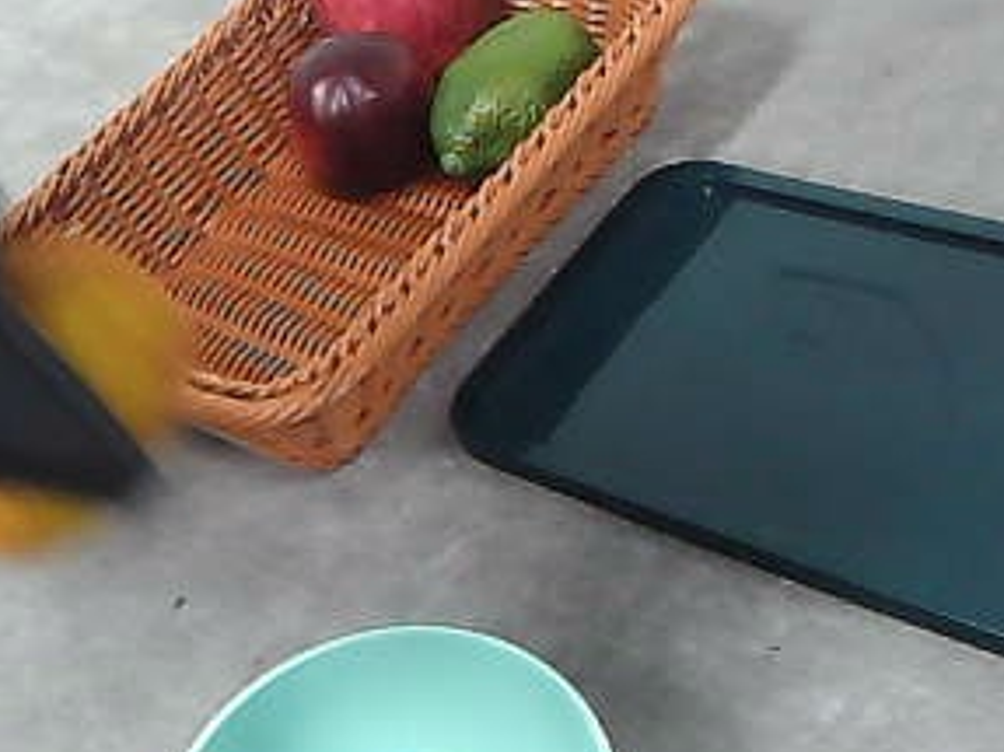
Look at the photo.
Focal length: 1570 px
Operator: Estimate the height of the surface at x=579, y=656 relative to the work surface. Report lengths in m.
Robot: 0.000 metres
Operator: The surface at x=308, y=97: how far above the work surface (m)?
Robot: 0.063 metres
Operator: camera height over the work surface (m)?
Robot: 0.388 metres
